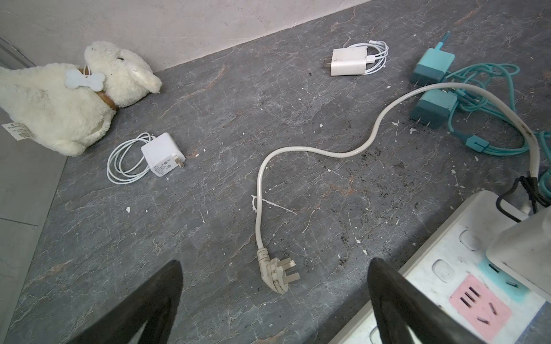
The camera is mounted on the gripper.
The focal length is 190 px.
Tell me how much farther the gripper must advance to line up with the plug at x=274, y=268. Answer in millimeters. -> 76 mm.
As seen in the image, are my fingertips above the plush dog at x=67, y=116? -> No.
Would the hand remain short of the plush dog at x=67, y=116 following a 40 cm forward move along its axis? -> No.
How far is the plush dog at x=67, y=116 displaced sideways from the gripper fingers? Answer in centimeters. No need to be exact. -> Left by 35 cm.
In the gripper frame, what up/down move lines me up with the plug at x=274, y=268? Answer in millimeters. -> Down by 100 mm.
